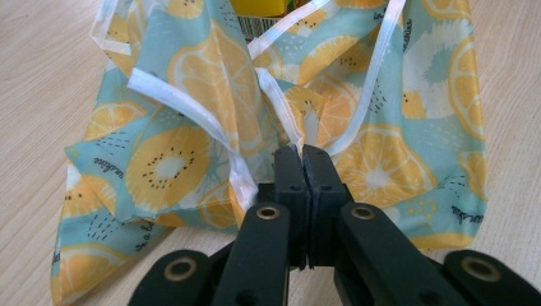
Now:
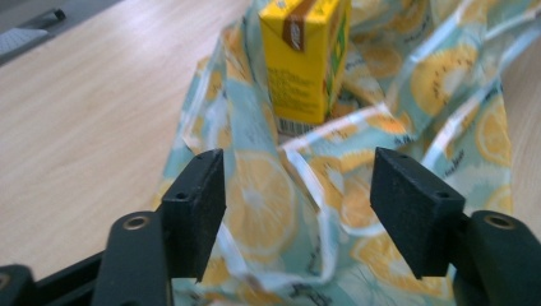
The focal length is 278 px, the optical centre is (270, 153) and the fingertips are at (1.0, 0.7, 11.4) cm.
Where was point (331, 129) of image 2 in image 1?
[295, 20]
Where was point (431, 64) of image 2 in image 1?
out of view
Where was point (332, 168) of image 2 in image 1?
[305, 68]
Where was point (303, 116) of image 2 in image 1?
[260, 8]
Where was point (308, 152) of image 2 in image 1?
[273, 56]
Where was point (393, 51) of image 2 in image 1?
out of view
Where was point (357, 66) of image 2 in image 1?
out of view
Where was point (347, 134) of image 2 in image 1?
[316, 22]
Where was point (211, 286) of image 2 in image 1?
[165, 206]
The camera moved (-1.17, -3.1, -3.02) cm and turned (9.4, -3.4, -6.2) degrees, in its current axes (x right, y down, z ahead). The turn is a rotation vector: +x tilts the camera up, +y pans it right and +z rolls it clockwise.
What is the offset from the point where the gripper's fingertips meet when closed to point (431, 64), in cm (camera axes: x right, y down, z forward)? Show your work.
Same point in image 1: out of view, so can't triangulate
Depth by eye ≈ 18.9 cm
Right of the camera ≈ 11.1 cm
Down from the camera ≈ -6.1 cm
Offset = (right, down, depth) - fingertips = (11.1, -6.1, 18.9) - (1.0, 0.7, 11.4) = (10.1, -6.8, 7.5) cm
Would closing now pinch that exact spot? no
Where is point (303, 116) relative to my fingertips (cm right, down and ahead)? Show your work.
Same point in image 1: (260, 8)
Lens distortion: small
Without the rotation = (260, 8) rotated by (-9.4, 3.4, 6.2) degrees = (289, 62)
Disparity in y = 62 - 116 = -54 px
Pixels from centre = 62 - 153 = -91 px
Depth = (focal length × move down - pixels from centre × move ahead) / disparity = (278 × (-3.1) - (-91) × (-3.02)) / (-54) = (-861.8 - 274.82) / (-54) = -1136.62 / (-54) = 21.0 cm
Right of the camera = (x - centre x) × depth / focal length = (303 - 270) × 21.0 / 278 = 2.5 cm
Down from the camera = (y - centre y) × depth / focal length = (116 - 153) × 21.0 / 278 = -2.8 cm
Offset = (right, down, depth) - fingertips = (2.5, -2.8, 21.0) - (1.0, 0.7, 11.4) = (1.5, -3.5, 9.6) cm
Would closing now pinch that exact spot? no
